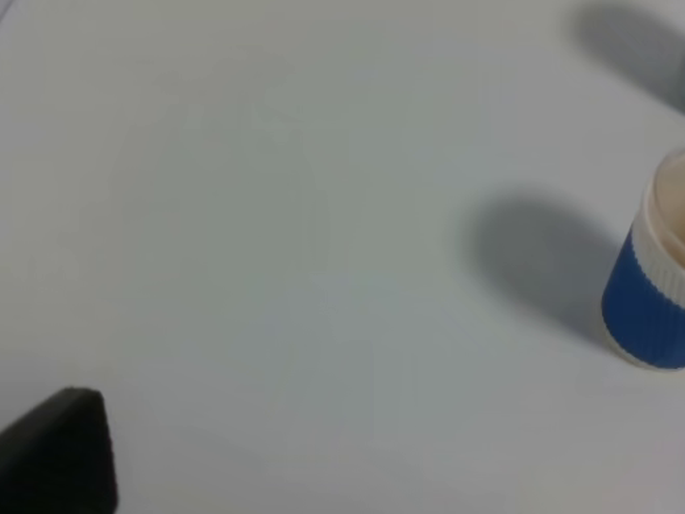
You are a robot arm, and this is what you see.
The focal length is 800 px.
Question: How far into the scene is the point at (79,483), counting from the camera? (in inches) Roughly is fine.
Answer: 4 inches from the camera.

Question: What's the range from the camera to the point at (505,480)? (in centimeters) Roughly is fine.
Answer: That's 40 centimeters.

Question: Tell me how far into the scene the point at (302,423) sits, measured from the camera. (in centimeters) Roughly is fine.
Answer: Somewhere near 42 centimeters.

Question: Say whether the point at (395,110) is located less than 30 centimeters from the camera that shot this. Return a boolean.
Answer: false

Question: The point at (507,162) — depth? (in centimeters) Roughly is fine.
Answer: The depth is 52 centimeters.

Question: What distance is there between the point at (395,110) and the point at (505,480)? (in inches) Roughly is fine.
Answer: Roughly 10 inches in a straight line.

